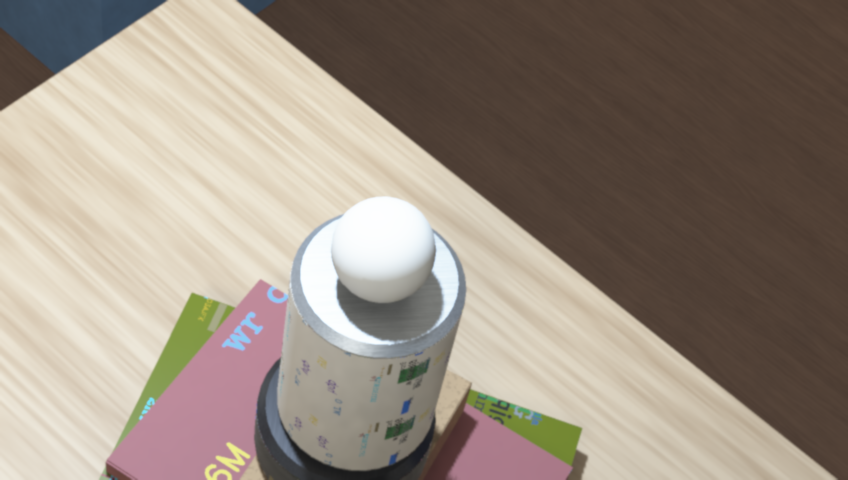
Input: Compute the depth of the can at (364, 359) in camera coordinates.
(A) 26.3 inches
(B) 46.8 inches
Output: (A)
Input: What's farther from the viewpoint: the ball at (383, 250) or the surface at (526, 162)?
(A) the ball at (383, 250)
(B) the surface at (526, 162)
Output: (B)
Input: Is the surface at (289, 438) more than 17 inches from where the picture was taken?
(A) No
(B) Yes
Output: (B)
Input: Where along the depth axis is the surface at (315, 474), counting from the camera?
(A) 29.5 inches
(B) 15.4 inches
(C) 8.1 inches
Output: (A)
